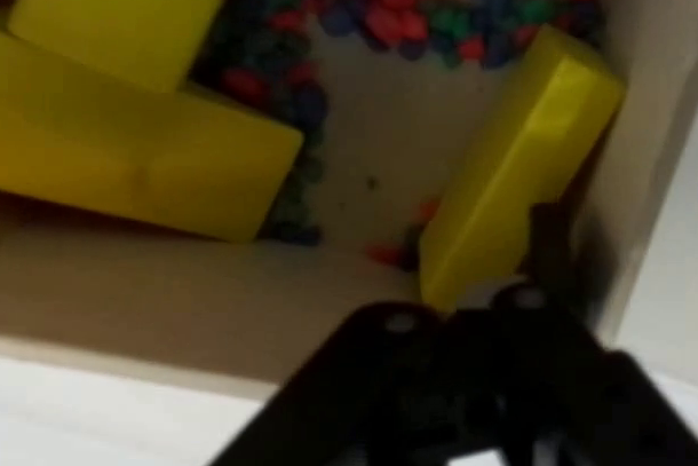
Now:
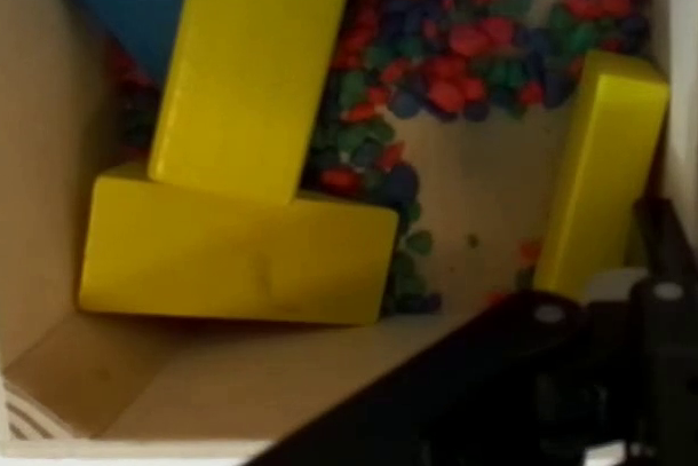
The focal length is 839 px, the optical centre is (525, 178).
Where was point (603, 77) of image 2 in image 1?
moved
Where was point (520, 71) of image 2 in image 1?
moved
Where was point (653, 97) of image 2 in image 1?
moved
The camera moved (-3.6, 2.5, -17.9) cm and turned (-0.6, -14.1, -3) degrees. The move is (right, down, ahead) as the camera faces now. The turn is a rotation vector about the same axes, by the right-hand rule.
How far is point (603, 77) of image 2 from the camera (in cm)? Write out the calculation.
In image 1: it moved, so can't triangulate
Depth by eye ≈ 17.4 cm
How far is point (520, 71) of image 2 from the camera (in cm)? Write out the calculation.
In image 1: it moved, so can't triangulate
Depth by eye ≈ 20.5 cm
